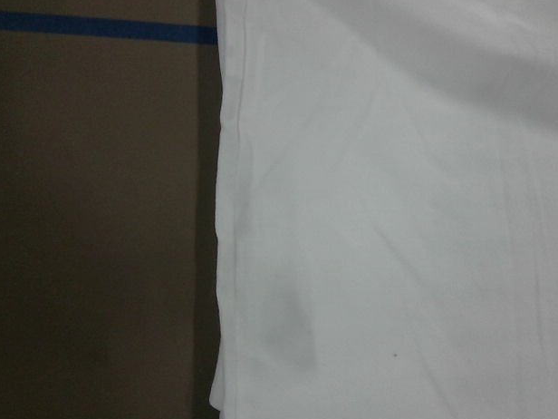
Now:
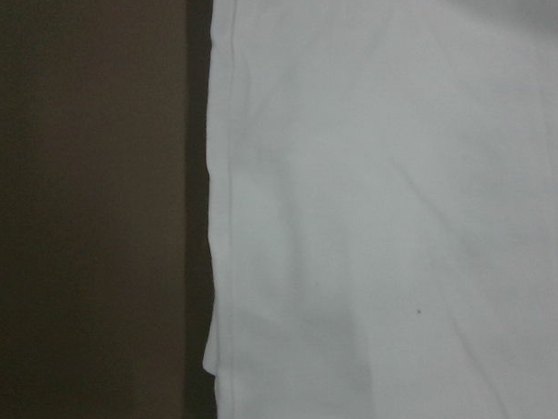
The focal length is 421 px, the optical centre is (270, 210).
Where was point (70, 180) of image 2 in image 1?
[127, 237]
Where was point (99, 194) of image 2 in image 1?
[150, 248]
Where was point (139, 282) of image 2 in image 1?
[180, 319]
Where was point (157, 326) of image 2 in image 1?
[193, 355]
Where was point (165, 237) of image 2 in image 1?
[201, 283]
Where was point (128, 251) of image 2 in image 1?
[172, 294]
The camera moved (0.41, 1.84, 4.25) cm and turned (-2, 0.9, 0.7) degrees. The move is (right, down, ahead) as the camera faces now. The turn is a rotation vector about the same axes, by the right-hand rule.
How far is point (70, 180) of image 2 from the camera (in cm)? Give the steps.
In image 1: (127, 237)
Lens distortion: small
Without the rotation = (127, 237) rotated by (2, -0.9, -0.7) degrees = (120, 224)
Shift in x = 120 − 70 = 50 px
Pixels from centre = 120 − 270 = -150 px
Depth = (focal length × move right − pixels from centre × move ahead) / shift = (421 × 0.41 − (-150) × 4.25) / 50 = (172.61 − (-637.5)) / 50 = 810.11 / 50 = 16.2 cm
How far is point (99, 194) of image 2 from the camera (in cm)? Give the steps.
In image 1: (150, 248)
Lens distortion: small
Without the rotation = (150, 248) rotated by (2, -0.9, -0.7) degrees = (144, 235)
Shift in x = 144 − 99 = 45 px
Pixels from centre = 144 − 270 = -126 px
Depth = (focal length × move right − pixels from centre × move ahead) / shift = (421 × 0.41 − (-126) × 4.25) / 45 = (172.61 − (-535.5)) / 45 = 708.11 / 45 = 15.7 cm
